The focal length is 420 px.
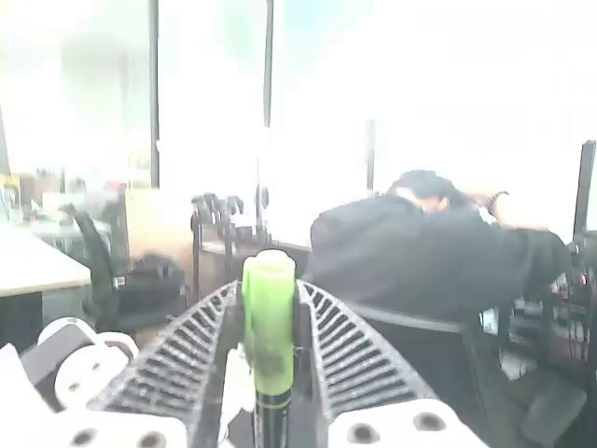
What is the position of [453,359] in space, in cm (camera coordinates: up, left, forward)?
(-21.9, -24.9, 66.0)

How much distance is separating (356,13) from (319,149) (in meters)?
0.78

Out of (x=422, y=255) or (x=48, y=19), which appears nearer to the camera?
(x=422, y=255)

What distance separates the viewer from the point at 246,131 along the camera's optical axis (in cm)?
277.5

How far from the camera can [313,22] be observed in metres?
2.61

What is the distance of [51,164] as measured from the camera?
2606 mm

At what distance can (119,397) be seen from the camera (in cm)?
8.2

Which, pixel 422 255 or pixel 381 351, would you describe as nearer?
pixel 381 351

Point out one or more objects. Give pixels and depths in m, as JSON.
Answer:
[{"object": "marker", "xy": [269, 317], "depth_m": 0.123}]

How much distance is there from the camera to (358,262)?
724 mm

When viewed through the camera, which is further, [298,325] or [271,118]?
[271,118]

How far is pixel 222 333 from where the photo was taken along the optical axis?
4.09 inches

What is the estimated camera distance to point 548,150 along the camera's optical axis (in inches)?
66.25

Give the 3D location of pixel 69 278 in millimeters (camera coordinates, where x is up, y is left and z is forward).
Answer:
(-197, 735, 1397)

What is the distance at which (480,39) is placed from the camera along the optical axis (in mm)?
1889

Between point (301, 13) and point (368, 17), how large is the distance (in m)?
0.54

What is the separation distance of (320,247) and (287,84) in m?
2.15

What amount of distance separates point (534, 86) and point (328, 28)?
1258 millimetres
